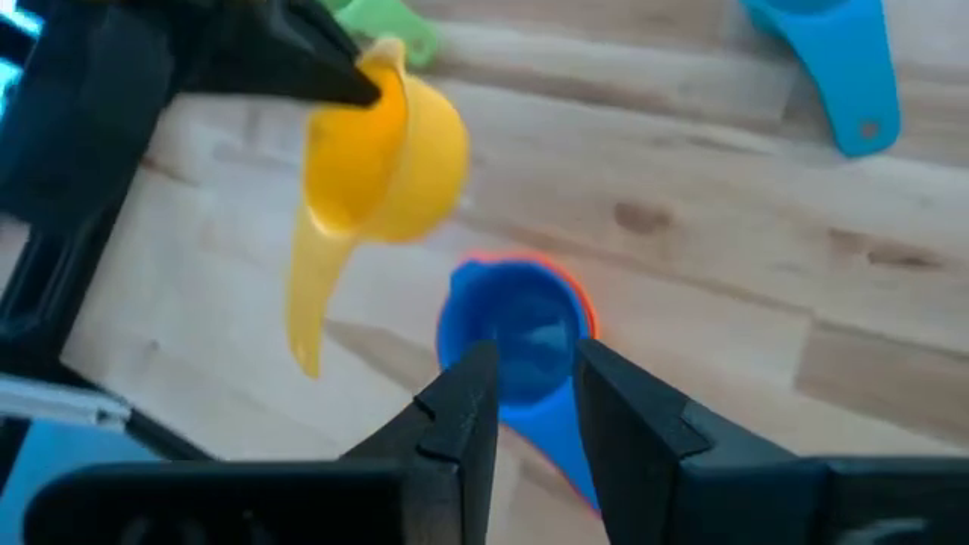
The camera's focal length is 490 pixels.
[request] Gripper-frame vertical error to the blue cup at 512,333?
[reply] down by 77 mm
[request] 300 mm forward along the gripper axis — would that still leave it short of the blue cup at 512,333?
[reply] nope
